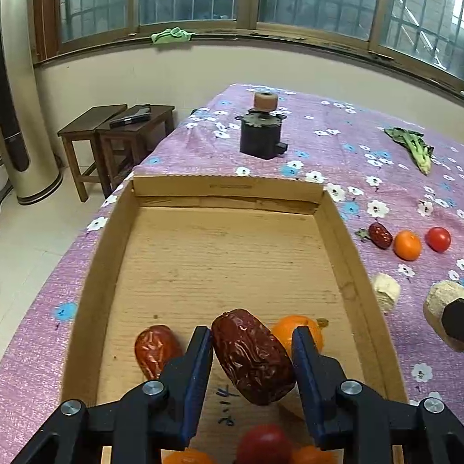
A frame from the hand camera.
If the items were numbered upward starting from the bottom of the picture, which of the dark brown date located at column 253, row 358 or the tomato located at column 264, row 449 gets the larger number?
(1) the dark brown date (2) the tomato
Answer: (1) the dark brown date
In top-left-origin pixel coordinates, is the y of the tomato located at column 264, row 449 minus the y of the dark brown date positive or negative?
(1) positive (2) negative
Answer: (1) positive
